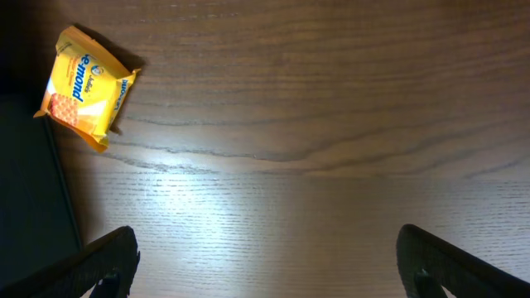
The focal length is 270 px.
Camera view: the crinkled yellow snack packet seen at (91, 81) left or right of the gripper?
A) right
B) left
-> B) left
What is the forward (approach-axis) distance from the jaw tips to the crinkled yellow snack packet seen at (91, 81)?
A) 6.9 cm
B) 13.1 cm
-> B) 13.1 cm
